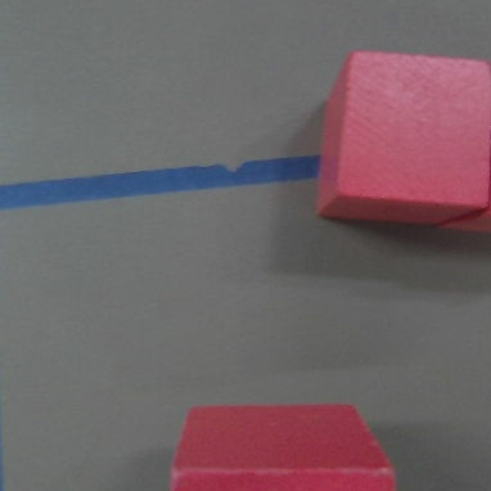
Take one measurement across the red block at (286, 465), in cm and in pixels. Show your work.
Real span ≈ 5.2 cm
Endpoints: (174, 465), (390, 465)
Apparent span = 390 - 174 = 216 px
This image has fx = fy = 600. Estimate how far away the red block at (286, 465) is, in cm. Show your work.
Distance = focal length · real span / apparent span = 600 · 5.2 / 216 = 14.4 cm
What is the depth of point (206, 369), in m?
0.243
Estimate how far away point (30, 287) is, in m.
0.247
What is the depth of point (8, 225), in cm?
25.1
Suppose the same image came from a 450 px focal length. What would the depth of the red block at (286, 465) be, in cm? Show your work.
Distance = focal length · real span / apparent span = 450 · 5.2 / 216 = 10.8 cm
